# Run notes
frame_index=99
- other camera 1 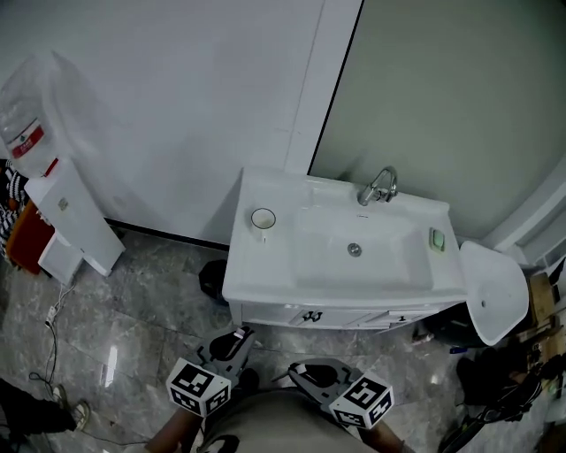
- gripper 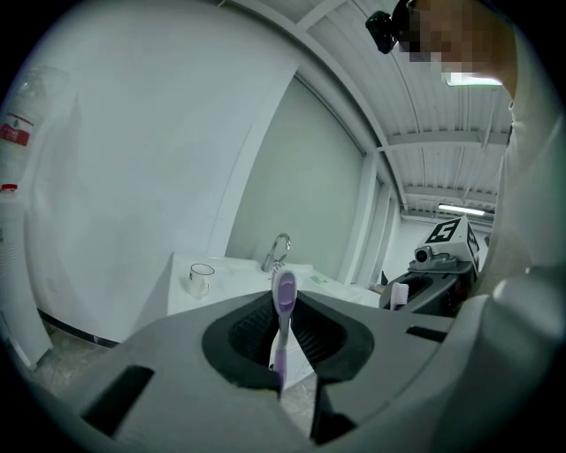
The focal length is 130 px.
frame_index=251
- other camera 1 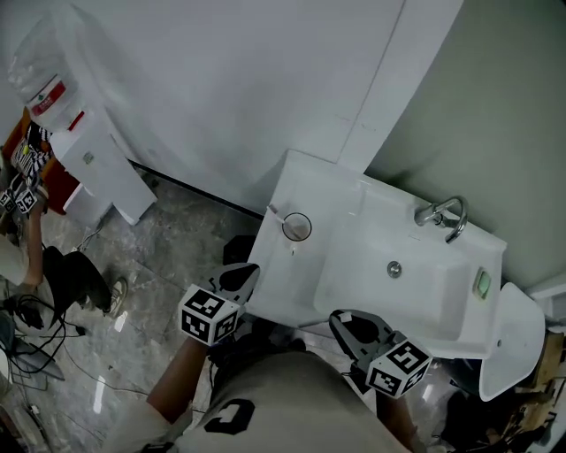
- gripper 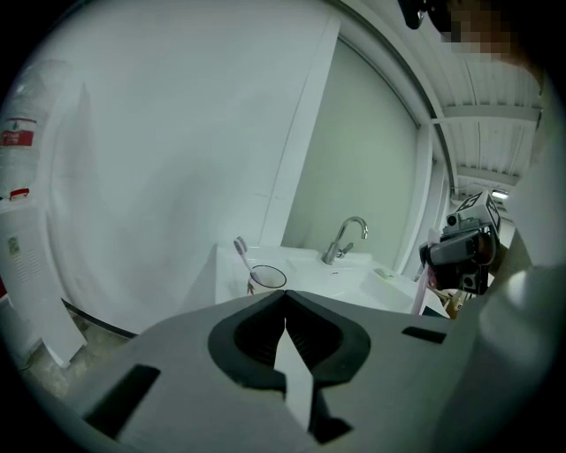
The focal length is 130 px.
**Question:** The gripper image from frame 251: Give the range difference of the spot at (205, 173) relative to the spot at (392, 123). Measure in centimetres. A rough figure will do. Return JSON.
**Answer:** {"value_cm": -50}

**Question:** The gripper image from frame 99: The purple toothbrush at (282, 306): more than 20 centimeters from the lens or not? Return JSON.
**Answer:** {"value": false}

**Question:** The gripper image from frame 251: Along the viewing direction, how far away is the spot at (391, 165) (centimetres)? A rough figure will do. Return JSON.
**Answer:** {"value_cm": 98}

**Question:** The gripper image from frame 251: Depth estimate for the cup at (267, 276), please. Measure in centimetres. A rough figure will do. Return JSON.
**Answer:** {"value_cm": 28}

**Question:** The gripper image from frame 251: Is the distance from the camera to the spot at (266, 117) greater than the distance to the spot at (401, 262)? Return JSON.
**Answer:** {"value": false}

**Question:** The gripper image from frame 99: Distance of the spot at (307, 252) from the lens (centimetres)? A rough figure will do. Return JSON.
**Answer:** {"value_cm": 129}

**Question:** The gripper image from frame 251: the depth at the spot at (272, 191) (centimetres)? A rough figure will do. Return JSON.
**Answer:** {"value_cm": 49}

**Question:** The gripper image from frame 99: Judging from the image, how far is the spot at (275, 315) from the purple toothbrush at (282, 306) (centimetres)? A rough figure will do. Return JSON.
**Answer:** {"value_cm": 1}

